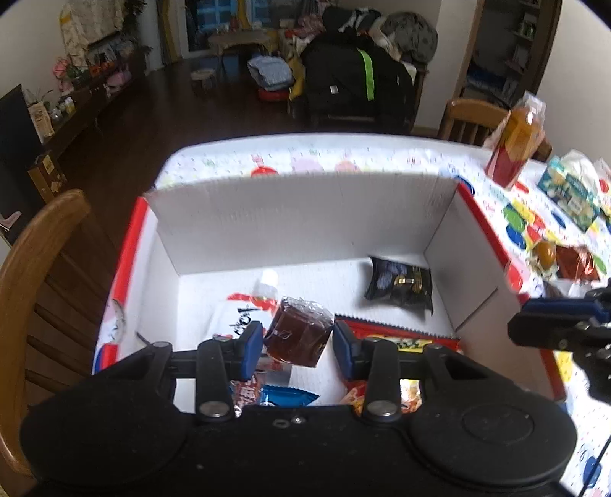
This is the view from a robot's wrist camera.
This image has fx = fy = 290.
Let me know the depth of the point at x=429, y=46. 138.0 cm.
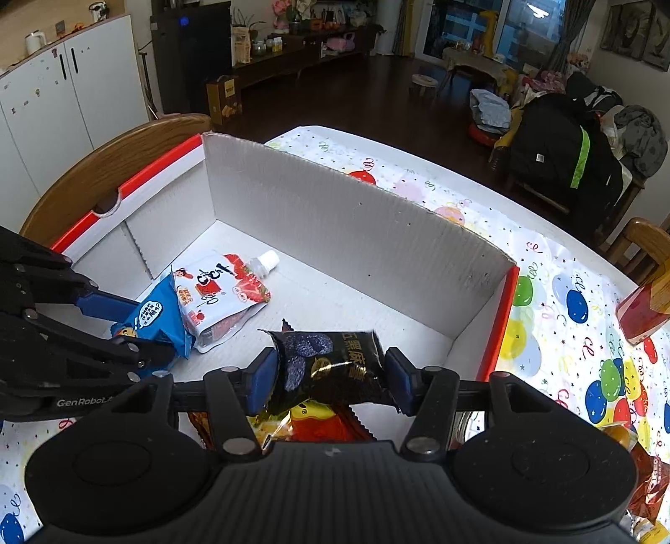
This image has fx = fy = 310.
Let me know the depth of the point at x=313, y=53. 248.2 cm.
